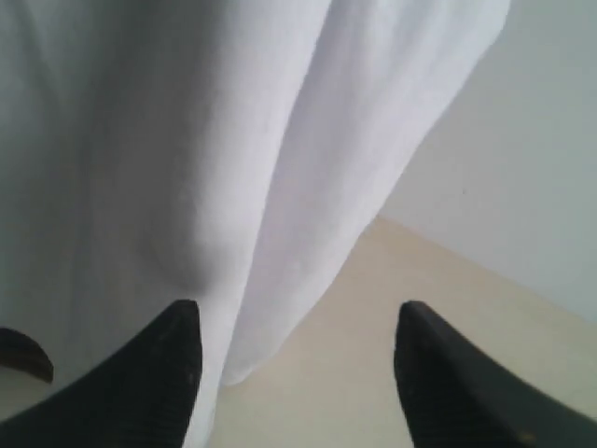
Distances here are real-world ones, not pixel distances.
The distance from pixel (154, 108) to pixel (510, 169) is 40 cm.
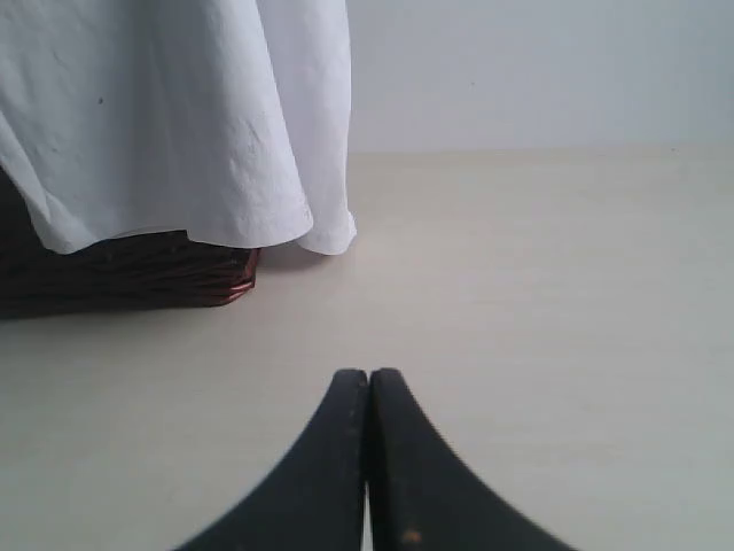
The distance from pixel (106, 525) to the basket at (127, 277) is 19 cm.
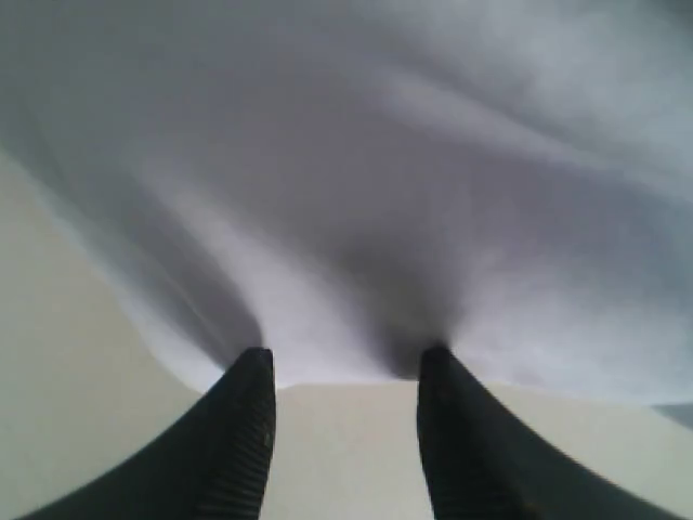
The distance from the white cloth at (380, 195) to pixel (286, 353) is 5 cm.
